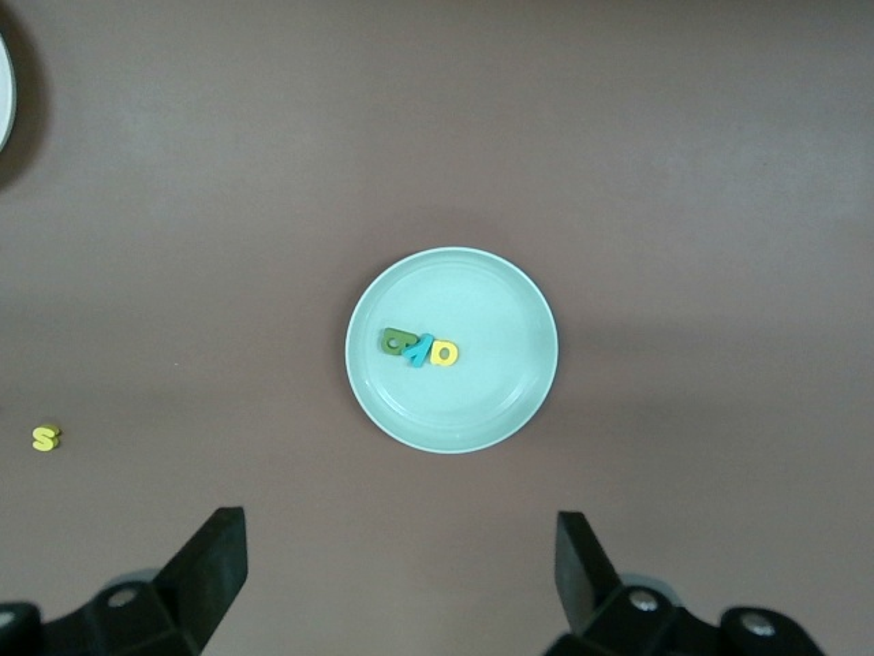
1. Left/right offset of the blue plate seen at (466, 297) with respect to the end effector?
My estimate is 3.9 cm to the right.
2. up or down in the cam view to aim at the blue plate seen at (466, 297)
Up in the wrist-cam view.
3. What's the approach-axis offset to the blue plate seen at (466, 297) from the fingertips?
34.7 cm along the approach axis.
